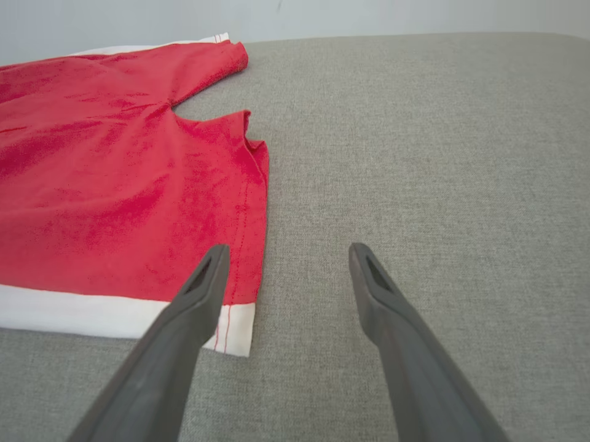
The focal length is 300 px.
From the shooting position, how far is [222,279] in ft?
0.32

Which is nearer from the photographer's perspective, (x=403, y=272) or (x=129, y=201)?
(x=403, y=272)

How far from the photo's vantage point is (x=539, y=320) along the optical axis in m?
0.13

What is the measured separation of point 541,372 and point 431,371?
4.14 inches

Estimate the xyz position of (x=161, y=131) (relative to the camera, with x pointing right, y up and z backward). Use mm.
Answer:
(-99, 67, -223)

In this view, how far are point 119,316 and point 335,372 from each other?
0.11 metres

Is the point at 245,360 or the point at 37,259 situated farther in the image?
the point at 37,259

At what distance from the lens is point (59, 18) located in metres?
0.51

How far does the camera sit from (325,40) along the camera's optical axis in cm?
34.4

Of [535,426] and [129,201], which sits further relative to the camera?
[129,201]

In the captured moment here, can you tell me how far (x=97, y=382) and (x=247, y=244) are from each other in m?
0.09

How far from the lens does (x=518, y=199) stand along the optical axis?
0.565 ft

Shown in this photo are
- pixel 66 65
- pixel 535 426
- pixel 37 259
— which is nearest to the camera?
pixel 535 426

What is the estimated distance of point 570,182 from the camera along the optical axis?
17.9 centimetres

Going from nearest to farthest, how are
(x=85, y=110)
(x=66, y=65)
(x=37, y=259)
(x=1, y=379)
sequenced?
(x=1, y=379)
(x=37, y=259)
(x=85, y=110)
(x=66, y=65)

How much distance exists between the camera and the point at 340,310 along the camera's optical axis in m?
0.15

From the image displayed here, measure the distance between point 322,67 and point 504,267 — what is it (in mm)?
231

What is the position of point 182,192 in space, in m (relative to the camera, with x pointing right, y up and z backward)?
(-0.067, 0.017, -0.181)

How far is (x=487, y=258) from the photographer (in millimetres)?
153

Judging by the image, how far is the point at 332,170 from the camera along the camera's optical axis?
7.66 inches

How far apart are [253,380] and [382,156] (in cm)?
15.1

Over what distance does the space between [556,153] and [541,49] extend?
20.0cm

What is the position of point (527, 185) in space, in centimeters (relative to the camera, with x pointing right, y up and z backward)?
(14.0, 2.1, -17.8)
